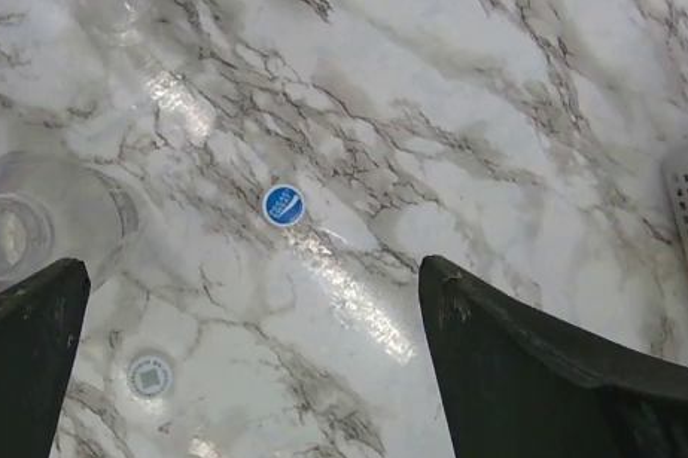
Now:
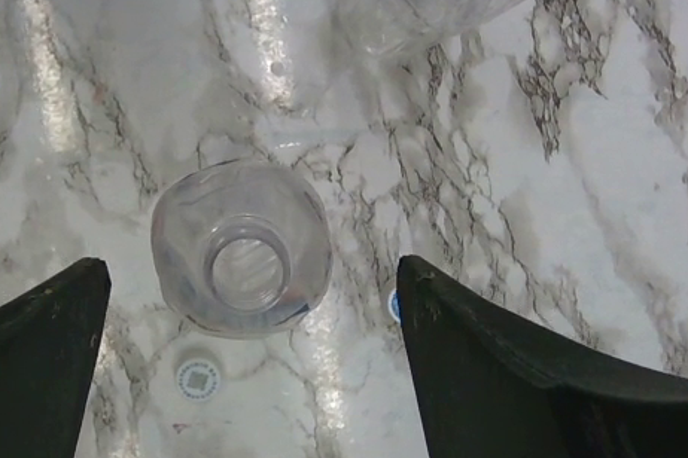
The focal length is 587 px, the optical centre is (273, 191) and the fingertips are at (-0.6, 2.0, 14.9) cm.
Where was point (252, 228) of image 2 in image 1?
out of view
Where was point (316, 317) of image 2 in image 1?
[217, 265]
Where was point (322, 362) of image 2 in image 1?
[248, 299]
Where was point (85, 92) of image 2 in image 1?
out of view
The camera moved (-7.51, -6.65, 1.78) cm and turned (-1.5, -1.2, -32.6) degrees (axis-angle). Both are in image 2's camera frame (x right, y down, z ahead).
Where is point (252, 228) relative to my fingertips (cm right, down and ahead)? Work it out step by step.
Match in image 1: out of view, so can't triangulate
Depth ~ 19.1 cm
Right of the camera = (x - centre x) * depth / focal length = (252 - 273) * 19.1 / 587 = -0.7 cm
Down from the camera = (y - centre y) * depth / focal length = (228 - 191) * 19.1 / 587 = 1.2 cm
Offset = (right, down, depth) - fingertips = (-0.7, 1.2, 19.1) - (-0.6, 2.0, 14.9) = (-0.1, -0.8, 4.2) cm
Would closing now pinch that exact spot? no
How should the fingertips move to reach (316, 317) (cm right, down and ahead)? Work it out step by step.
Match in image 1: (217, 265)
Lens distortion: small
Corrected for the turn = (217, 265) rotated by (1.5, 1.2, 32.6) degrees = (202, 212)
Shift in x = 202 - 316 = -114 px
Pixels from centre = 202 - 273 = -71 px
Depth = (focal length * move right - pixels from centre * move ahead) / shift = (587 * (-7.51) - (-71) * 1.78) / (-114) = (-4408.37 - (-126.38)) / (-114) = -4281.99 / (-114) = 37.6 cm
Right of the camera = (x - centre x) * depth / focal length = (316 - 273) * 37.6 / 587 = 2.8 cm
Down from the camera = (y - centre y) * depth / focal length = (317 - 191) * 37.6 / 587 = 8.1 cm
Offset = (right, down, depth) - fingertips = (2.8, 8.1, 37.6) - (-0.6, 2.0, 14.9) = (3.4, 6.1, 22.7) cm
Would closing now pinch that exact spot? no
